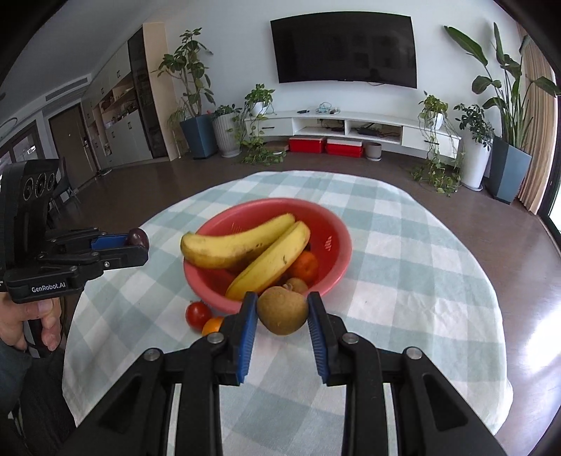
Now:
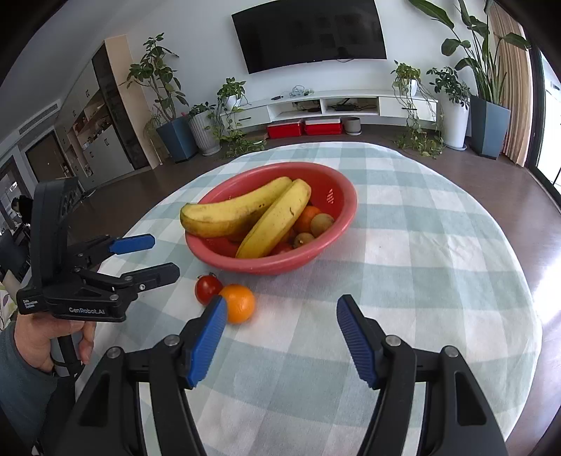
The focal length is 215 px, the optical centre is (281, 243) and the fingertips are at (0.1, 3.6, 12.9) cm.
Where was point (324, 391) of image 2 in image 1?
[283, 426]
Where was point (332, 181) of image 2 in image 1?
[331, 229]
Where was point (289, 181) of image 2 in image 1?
[292, 221]
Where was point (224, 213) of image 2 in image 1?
[221, 249]
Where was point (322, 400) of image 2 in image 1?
[279, 433]
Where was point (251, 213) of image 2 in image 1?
[248, 252]
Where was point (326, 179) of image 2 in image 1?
[326, 225]
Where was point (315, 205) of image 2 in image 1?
[312, 251]
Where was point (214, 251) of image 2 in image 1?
[207, 284]
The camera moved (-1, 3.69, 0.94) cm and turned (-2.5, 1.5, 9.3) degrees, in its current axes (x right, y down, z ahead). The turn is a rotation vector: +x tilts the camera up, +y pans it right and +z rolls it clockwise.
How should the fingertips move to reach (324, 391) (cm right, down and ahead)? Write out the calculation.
Match in image 1: (283, 426)
Lens distortion: large, but it has little effect on this depth
Without the rotation = (283, 426) rotated by (2.5, -1.5, -9.3) degrees = (305, 408)
Disparity in x = 305 - 324 = -19 px
Pixels from centre = 305 - 281 = 24 px
Depth = (focal length * move right - pixels from centre * move ahead) / disparity = (215 * (-1) - 24 * 0.94) / (-19) = (-215 - 22.56) / (-19) = -237.56 / (-19) = 12.5 cm
Right of the camera: about 3.1 cm
Down from the camera: about 10.6 cm
Offset = (right, down, depth) - fingertips = (3.1, 10.6, 12.5) - (0.1, 3.6, 12.9) = (3.0, 7.0, -0.4) cm
If I closed now, would that point be between the fingertips? no
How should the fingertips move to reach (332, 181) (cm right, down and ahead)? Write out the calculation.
Match in image 1: (331, 229)
Lens distortion: too large to triangulate
Depth by eye: about 24.5 cm
Right of the camera: about 6.1 cm
Down from the camera: about -7.4 cm
Offset = (right, down, depth) - fingertips = (6.1, -7.4, 24.5) - (0.1, 3.6, 12.9) = (6.0, -11.0, 11.6) cm
If I closed now, would that point be between the fingertips? no
